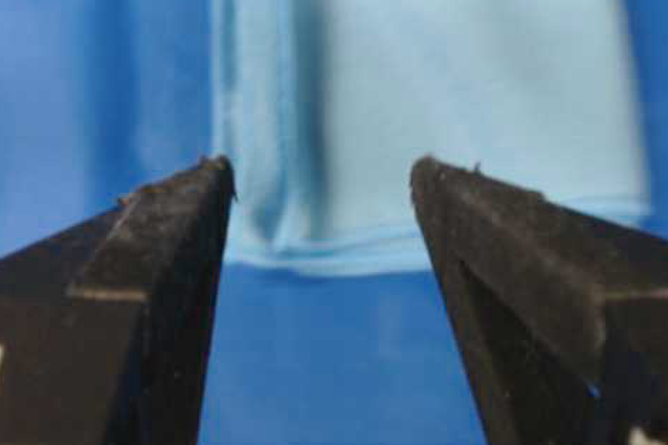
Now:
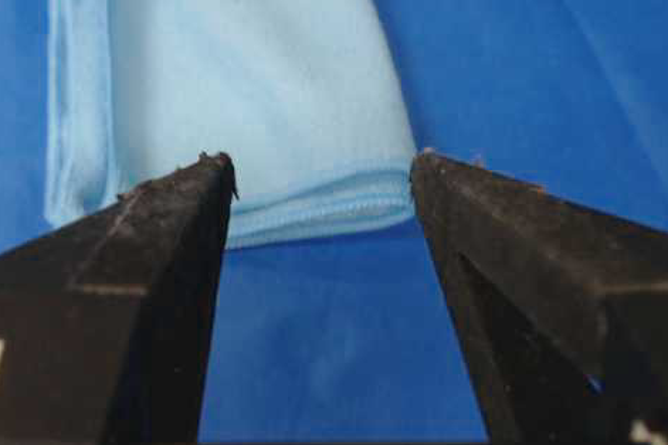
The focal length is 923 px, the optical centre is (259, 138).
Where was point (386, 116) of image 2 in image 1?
[620, 130]
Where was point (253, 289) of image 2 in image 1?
[447, 331]
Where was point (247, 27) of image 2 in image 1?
out of view
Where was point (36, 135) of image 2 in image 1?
[200, 108]
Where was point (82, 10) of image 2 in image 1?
out of view
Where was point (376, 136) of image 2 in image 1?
[606, 159]
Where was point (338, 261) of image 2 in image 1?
hidden
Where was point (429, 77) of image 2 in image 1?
out of view
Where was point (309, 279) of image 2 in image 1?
hidden
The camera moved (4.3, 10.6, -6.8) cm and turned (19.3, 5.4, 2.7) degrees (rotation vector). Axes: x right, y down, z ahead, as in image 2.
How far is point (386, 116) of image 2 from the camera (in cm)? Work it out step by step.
Same point in image 1: (620, 130)
Lens distortion: small
Corrected for the turn = (620, 130) rotated by (-19.3, -5.4, -2.7) degrees = (545, 431)
Parallax in y = 431 - 116 = 315 px
Pixels from centre = 431 - 138 = 293 px
Depth = (focal length * move down - pixels from centre * move ahead) / parallax = (923 * 10.6 - 293 * (-6.8)) / 315 = (9783.8 - (-1992.4)) / 315 = 11776.2 / 315 = 37.4 cm
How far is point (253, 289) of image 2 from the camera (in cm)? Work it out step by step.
Same point in image 1: (447, 331)
Lens distortion: small
Corrected for the turn = (447, 331) rotated by (-19.3, -5.4, -2.7) degrees = (395, 680)
Parallax in y = 680 - 289 = 391 px
Pixels from centre = 680 - 138 = 542 px
Depth = (focal length * move down - pixels from centre * move ahead) / parallax = (923 * 10.6 - 542 * (-6.8)) / 391 = (9783.8 - (-3685.6)) / 391 = 13469.4 / 391 = 34.4 cm
